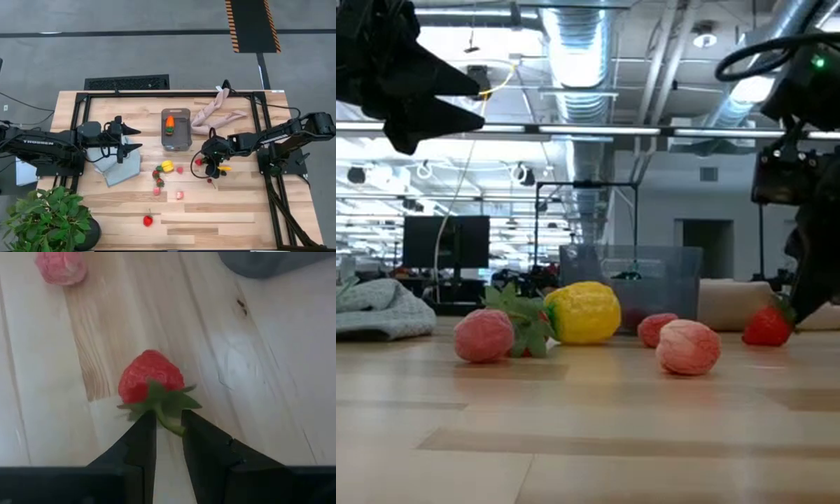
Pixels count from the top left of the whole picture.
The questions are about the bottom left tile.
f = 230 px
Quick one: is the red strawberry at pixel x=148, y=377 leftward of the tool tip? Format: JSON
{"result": true}
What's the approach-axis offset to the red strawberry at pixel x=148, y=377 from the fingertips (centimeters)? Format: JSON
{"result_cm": 0.8}
